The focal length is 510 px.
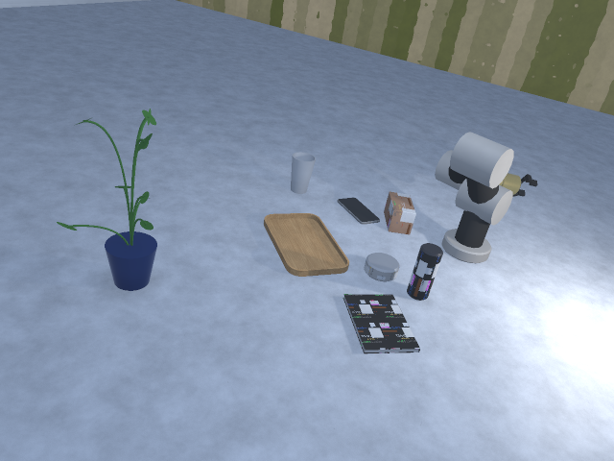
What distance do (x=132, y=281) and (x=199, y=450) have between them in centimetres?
41.1

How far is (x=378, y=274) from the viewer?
1.251 m

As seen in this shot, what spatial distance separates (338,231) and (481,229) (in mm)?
389

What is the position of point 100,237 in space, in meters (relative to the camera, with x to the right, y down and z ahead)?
(-0.490, 0.017, 1.236)

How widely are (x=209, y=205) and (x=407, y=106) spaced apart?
5.216 feet

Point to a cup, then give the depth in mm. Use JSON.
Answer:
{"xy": [301, 171], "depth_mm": 1558}

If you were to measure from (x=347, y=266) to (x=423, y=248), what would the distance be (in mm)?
201

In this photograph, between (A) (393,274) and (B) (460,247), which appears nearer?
(A) (393,274)

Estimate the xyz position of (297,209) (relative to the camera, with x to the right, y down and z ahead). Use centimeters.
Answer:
(-2.6, -6.1, 151.4)

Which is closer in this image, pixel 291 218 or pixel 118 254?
pixel 118 254

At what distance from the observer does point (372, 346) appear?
1041 mm

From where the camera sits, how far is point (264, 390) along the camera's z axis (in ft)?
3.001

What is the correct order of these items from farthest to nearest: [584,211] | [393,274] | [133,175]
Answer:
[584,211] > [393,274] > [133,175]

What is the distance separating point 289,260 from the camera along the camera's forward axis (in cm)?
127.3

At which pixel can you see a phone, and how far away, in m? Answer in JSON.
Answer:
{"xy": [358, 210], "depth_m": 1.553}

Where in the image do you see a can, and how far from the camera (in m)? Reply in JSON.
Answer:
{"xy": [424, 271], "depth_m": 1.175}

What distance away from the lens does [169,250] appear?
4.057 feet

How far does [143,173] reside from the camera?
155.6cm

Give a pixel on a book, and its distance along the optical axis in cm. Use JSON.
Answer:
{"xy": [380, 324], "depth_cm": 110.5}

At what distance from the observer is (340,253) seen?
4.358 feet

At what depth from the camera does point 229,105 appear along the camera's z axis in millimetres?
2233
